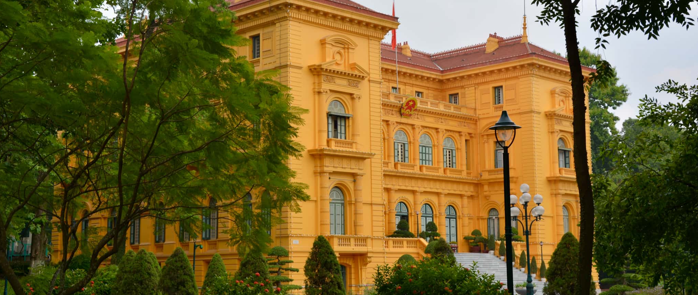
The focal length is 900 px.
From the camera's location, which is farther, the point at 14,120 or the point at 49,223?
the point at 49,223

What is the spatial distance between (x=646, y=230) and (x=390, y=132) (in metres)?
31.0

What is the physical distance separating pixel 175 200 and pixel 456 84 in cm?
3677

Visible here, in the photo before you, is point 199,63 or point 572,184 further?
point 572,184

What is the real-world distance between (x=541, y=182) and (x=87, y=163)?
37529mm

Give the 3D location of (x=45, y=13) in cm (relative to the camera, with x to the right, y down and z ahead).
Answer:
(-408, -181, 1214)

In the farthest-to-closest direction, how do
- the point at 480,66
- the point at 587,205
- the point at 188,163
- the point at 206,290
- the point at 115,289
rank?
the point at 480,66
the point at 115,289
the point at 206,290
the point at 188,163
the point at 587,205

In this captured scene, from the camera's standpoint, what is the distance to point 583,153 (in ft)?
36.2

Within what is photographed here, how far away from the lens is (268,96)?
1335cm

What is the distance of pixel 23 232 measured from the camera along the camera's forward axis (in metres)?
36.3

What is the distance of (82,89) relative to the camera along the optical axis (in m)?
12.1

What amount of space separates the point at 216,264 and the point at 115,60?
18.1m

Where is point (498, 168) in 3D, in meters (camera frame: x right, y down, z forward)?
(7.99, 1.13, 47.96)

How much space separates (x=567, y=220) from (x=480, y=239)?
5.92 m

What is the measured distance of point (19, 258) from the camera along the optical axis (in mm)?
46492

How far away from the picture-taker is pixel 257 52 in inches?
1467

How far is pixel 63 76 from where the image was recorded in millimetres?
11823

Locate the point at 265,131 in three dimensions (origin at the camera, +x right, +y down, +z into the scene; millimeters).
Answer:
(-1262, -247, 13545)

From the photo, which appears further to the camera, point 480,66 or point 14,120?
point 480,66

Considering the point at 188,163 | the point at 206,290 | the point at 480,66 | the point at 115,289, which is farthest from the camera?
the point at 480,66

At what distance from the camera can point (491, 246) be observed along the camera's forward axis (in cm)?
4506

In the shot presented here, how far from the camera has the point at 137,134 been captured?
42.9ft

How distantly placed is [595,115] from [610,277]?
1983 centimetres
